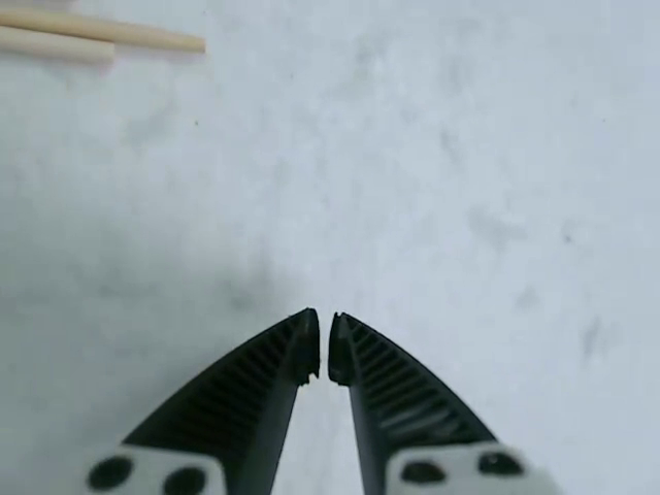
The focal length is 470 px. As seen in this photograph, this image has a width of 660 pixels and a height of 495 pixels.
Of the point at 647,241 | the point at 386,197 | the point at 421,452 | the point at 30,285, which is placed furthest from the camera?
the point at 647,241

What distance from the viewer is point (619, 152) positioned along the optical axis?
17.6cm

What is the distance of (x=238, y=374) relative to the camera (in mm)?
98

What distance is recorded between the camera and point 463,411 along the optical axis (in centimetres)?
8.9

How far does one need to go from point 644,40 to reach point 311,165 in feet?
0.50

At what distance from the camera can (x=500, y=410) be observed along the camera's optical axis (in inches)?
5.96

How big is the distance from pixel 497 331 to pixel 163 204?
0.358 ft

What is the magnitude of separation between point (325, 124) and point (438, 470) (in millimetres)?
93

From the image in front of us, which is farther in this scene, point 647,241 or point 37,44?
point 647,241

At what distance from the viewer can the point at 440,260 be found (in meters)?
0.14

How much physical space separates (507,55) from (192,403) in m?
0.15

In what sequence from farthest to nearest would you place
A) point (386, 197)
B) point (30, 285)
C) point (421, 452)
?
point (386, 197)
point (30, 285)
point (421, 452)

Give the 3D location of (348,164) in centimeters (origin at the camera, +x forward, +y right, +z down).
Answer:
(13.6, 0.7, -2.2)

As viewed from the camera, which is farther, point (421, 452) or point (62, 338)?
point (62, 338)

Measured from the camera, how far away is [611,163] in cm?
17.4

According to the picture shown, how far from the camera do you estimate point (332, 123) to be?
135mm

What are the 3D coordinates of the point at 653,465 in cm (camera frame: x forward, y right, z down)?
(17.7, 12.6, 8.6)

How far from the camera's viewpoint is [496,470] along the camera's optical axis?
0.07 m

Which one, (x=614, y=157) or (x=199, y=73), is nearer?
(x=199, y=73)

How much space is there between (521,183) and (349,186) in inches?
2.48

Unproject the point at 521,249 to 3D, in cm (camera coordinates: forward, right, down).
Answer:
(15.7, 6.6, 0.3)

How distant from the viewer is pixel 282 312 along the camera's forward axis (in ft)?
0.42

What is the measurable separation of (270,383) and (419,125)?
9.0 centimetres
